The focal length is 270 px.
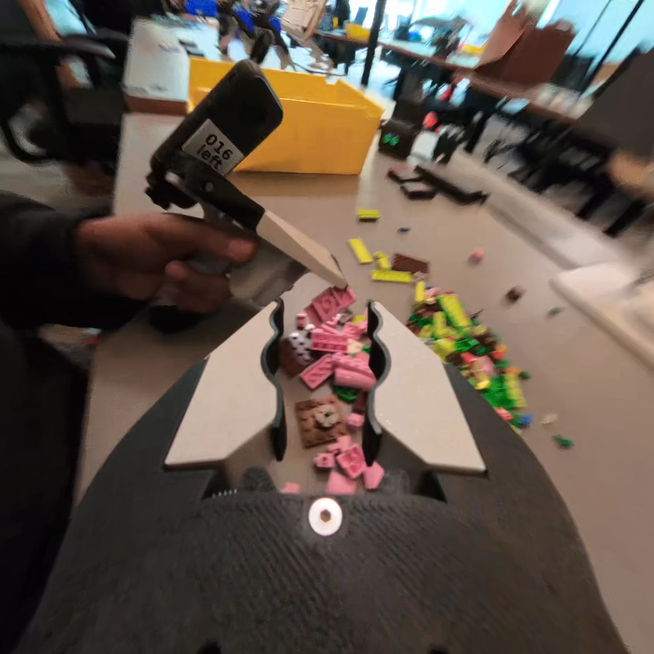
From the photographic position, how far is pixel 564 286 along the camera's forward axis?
14.49 inches

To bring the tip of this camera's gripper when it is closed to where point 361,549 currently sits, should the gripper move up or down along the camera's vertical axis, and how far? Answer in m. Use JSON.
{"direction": "down", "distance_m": 0.052}

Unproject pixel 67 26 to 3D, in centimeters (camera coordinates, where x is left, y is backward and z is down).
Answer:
(309.7, -327.6, -359.3)

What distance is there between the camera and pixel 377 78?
15.801 feet

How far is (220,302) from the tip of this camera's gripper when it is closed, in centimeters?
10.5

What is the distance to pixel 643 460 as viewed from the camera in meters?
0.224

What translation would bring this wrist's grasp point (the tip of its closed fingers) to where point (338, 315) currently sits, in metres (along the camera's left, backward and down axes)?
(-0.011, -0.111, 0.003)

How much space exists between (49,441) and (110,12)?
2.082 m

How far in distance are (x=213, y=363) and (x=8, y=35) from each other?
1.405m

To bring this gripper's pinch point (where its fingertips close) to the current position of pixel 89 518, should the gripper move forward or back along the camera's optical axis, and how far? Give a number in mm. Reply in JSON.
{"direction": "back", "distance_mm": 100}

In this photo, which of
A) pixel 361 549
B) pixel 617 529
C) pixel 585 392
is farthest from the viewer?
pixel 585 392

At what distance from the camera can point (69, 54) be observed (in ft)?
2.255

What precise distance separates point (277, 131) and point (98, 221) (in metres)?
0.319

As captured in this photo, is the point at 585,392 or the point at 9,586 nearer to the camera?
the point at 9,586

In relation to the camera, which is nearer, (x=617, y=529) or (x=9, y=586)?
(x=9, y=586)

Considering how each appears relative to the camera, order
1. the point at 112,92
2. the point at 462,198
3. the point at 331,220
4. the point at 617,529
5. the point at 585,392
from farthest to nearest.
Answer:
the point at 112,92 > the point at 462,198 > the point at 331,220 > the point at 585,392 > the point at 617,529

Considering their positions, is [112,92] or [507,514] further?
[112,92]

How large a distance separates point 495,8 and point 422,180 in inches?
257.05

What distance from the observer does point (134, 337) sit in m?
0.222

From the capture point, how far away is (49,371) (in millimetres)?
185

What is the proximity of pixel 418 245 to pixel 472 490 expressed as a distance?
14.63 inches

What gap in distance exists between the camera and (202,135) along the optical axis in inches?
8.06

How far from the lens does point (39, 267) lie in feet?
0.634

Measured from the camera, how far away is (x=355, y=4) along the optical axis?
4.152 metres

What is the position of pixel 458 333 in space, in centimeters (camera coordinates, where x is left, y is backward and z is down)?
(-12.8, -26.7, 0.6)

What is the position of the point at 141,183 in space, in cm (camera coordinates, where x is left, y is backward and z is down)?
(25.3, -37.5, -19.6)

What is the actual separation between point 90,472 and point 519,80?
2668 mm
